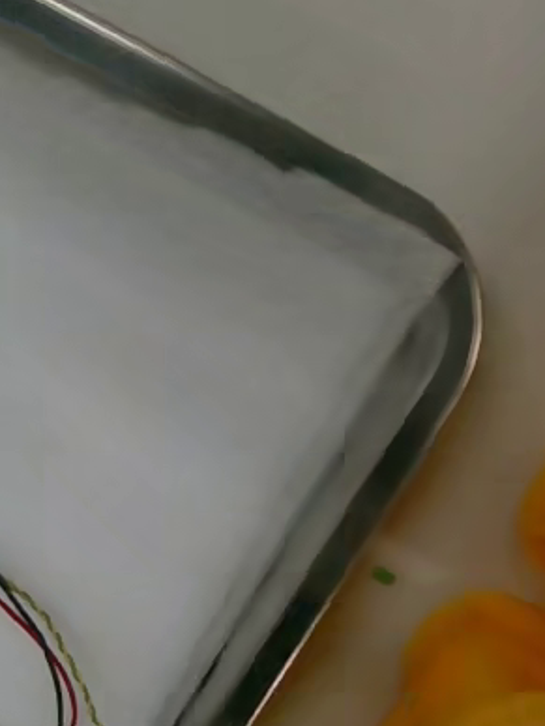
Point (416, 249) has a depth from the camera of 20 centimeters.
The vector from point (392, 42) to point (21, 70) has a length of 10 centimeters.
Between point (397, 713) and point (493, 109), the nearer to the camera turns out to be point (493, 109).
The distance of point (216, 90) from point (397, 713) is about 21 centimeters.
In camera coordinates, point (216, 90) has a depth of 19 centimeters.
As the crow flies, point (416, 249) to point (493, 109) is 5 centimeters.
